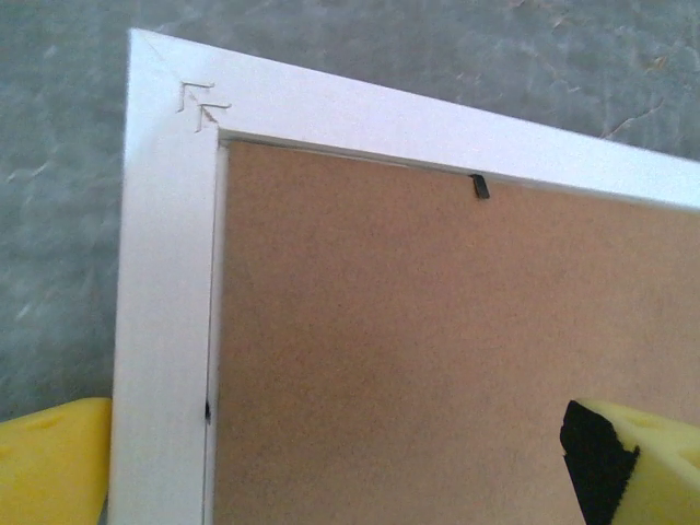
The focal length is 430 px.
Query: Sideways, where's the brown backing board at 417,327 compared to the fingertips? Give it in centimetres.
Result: Looks like 2.0 centimetres to the right.
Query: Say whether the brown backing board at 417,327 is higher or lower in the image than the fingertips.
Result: The brown backing board at 417,327 is higher in the image.
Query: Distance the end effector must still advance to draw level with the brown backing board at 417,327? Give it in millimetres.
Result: 39 millimetres forward.
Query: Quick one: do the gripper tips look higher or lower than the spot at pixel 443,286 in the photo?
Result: In the photo, the gripper tips appear lower than the spot at pixel 443,286.
